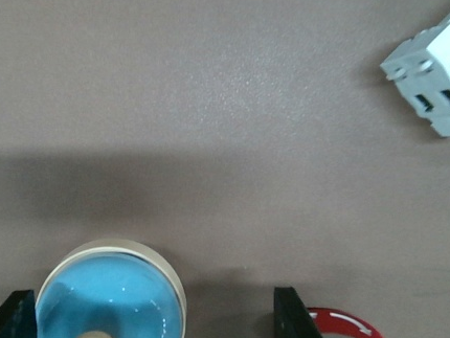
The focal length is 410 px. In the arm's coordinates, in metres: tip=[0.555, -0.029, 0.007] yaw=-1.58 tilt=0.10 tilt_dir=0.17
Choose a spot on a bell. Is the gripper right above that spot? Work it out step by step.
Bell: at (109, 332)
Where the gripper would land: (154, 296)
Error right in the image ≈ -0.014 m
Error up in the image ≈ -0.004 m
Image right, in the arm's axes = (cos(yaw), sin(yaw)) = (cos(-1.58), sin(-1.58)) = (-0.009, -1.000)
Image up, in the arm's axes = (-sin(yaw), cos(yaw)) = (1.000, -0.009)
Move = error right × image right + error up × image up = -0.014 × (-0.009, -1.000) + (-0.004) × (1.000, -0.009) = (-0.004, 0.014) m
Target = tip + move = (0.555, -0.029) + (-0.004, 0.014) = (0.551, -0.015) m
Distance to move = √((-0.004)² + 0.014²) = 0.015 m
Lined up (within 0.02 m)? 0.015 < 0.02, so yes
